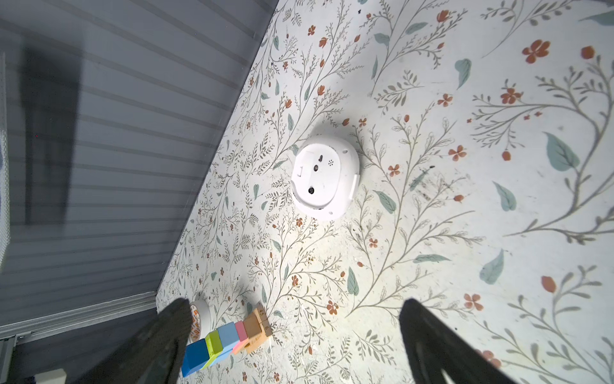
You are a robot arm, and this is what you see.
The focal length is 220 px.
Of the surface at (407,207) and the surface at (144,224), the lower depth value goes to the surface at (407,207).
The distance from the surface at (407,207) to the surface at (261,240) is two hundred seventy-five millimetres.
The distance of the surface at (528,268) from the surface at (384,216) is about one hundred twenty-three millimetres.
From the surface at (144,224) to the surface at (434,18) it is eight hundred six millimetres.
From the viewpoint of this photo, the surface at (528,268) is one hundred seventy-eight millimetres away.
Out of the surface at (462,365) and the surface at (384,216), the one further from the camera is the surface at (384,216).
